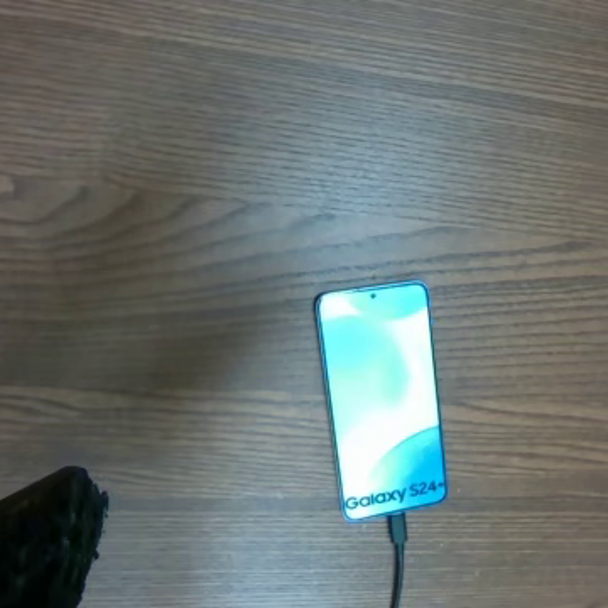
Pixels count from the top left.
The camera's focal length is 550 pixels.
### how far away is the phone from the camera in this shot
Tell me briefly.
The distance between the lens and the phone is 361 mm.

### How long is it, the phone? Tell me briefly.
In real life, the phone is about 159 mm long.

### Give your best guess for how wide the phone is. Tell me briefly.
The phone has a width of 74 mm.

